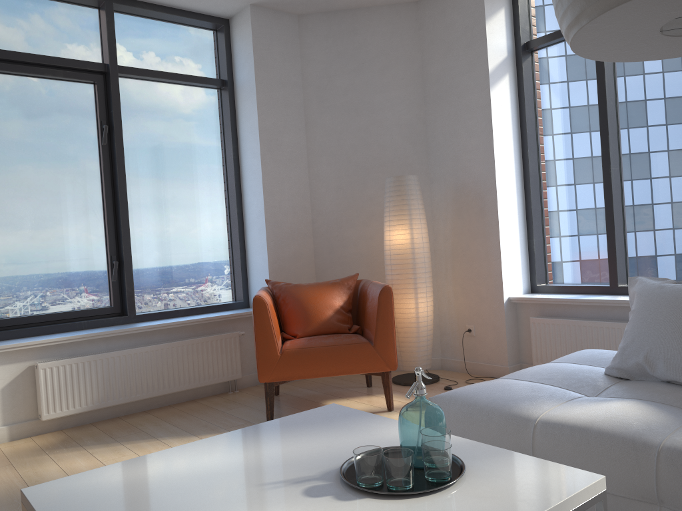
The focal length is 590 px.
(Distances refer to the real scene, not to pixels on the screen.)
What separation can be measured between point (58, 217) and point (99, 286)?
0.56m

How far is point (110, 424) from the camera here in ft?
12.6

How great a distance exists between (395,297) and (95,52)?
284 centimetres

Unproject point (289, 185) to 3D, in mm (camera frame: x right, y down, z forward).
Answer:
(-419, -565, 4797)

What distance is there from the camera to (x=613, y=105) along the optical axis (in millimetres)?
4020

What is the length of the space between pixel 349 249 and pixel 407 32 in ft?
5.99

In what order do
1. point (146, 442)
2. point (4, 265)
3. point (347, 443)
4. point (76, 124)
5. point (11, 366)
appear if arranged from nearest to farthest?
point (347, 443), point (146, 442), point (11, 366), point (4, 265), point (76, 124)

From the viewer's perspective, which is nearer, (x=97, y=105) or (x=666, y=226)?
(x=666, y=226)

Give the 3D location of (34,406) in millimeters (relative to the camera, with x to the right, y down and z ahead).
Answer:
(-1931, 956, 3727)

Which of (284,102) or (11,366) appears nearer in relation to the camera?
(11,366)

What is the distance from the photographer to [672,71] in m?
3.75

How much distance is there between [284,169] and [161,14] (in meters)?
1.51

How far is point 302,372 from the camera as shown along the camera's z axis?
142 inches

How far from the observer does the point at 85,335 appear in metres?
3.85

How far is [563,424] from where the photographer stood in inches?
78.0

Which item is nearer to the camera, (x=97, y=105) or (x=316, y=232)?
(x=97, y=105)

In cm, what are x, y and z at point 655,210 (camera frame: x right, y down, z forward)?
(207, -30, 389)

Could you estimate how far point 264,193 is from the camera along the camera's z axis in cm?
465

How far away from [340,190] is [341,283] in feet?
3.44

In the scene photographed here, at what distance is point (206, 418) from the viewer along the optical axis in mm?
3843

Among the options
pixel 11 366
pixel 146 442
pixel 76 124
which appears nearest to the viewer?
pixel 146 442

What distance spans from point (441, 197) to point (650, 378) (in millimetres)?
2575

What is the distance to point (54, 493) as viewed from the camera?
1576 millimetres
